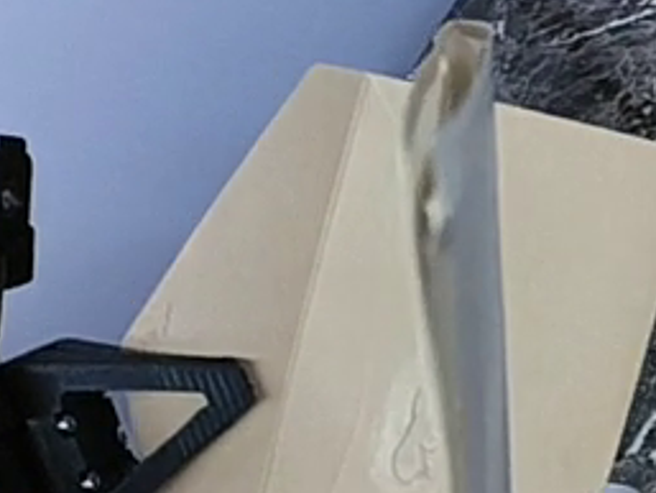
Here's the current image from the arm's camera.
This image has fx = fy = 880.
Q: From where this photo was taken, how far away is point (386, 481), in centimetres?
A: 27.2
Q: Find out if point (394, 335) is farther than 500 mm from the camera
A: no
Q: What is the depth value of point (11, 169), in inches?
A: 11.8
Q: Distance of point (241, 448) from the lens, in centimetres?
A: 28.9
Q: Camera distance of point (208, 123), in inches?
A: 30.1
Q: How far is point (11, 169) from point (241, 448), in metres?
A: 0.125
